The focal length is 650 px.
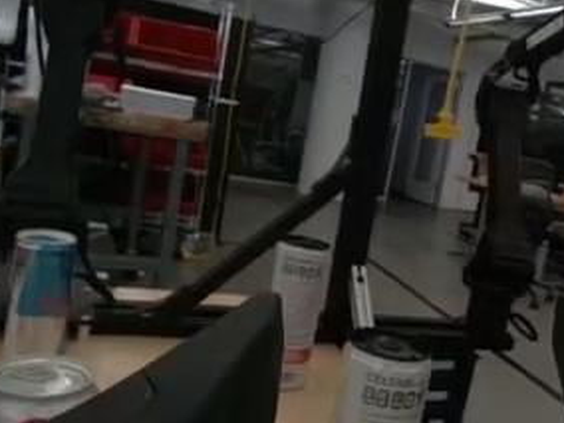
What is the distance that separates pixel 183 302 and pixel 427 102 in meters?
4.864

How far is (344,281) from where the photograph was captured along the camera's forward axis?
833mm

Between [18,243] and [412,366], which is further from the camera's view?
[18,243]

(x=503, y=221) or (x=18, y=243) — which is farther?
(x=503, y=221)

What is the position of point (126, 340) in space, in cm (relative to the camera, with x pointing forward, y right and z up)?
(76.4, -17.4, -14.8)

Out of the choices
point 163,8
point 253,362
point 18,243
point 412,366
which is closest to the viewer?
point 253,362

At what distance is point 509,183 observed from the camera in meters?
0.873

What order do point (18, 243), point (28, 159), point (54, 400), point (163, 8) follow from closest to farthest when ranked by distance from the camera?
1. point (54, 400)
2. point (18, 243)
3. point (28, 159)
4. point (163, 8)

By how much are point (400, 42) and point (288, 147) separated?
449.3 cm

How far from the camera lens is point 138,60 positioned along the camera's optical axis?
4.393m

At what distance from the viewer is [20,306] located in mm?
618

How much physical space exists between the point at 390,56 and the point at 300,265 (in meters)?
0.295

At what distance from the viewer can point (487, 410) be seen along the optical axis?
9.186 feet

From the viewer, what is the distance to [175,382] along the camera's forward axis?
7.3 cm

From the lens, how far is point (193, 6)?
4940 millimetres

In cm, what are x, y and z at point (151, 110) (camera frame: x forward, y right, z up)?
(293.0, -55.6, 44.3)

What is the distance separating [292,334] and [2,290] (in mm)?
352

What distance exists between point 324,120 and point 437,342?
179.26 inches

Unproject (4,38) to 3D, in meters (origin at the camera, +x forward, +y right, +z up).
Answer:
(2.719, -1.083, 0.685)

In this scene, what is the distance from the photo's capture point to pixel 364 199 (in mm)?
810

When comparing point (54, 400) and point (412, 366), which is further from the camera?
point (412, 366)

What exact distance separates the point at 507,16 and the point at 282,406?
4.920 meters

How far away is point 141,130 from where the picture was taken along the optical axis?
9.376ft
